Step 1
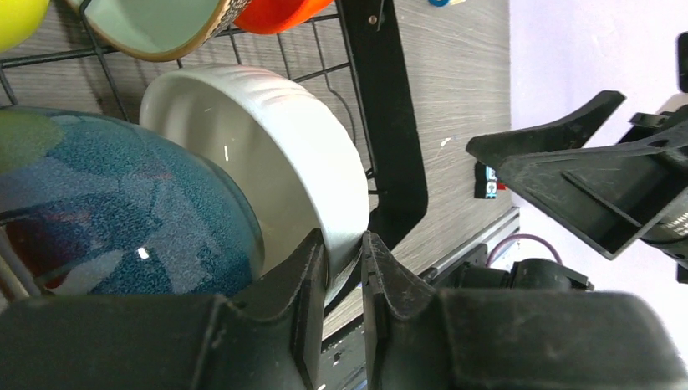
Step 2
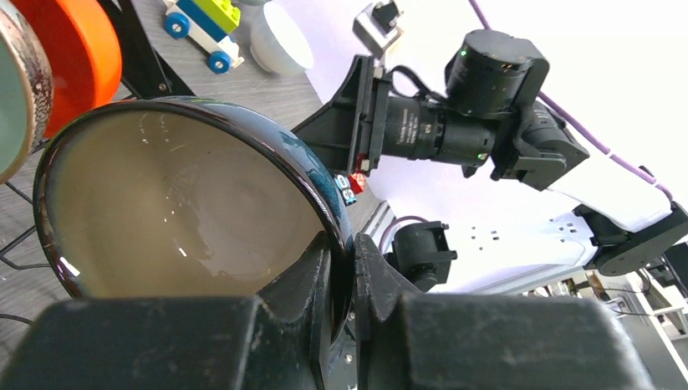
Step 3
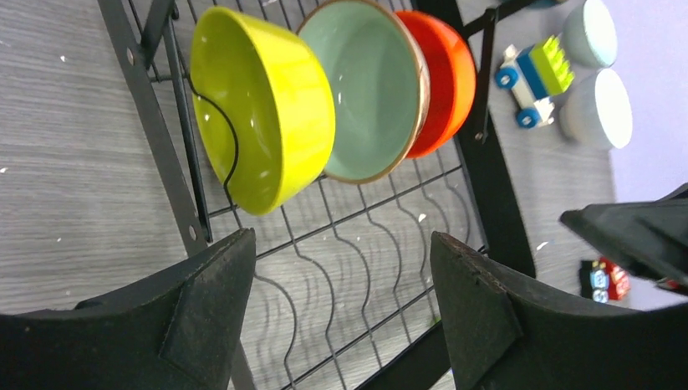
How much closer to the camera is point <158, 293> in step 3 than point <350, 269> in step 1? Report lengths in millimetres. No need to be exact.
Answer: 61 mm
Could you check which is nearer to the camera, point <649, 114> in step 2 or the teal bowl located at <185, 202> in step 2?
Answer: the teal bowl located at <185, 202> in step 2
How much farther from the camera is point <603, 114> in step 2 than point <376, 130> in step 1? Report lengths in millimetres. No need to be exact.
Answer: 355 mm
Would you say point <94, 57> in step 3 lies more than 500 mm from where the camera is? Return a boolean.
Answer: false
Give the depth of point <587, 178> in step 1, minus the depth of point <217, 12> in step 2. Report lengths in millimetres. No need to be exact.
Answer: -240 mm
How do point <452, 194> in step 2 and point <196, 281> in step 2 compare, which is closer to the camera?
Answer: point <196, 281> in step 2
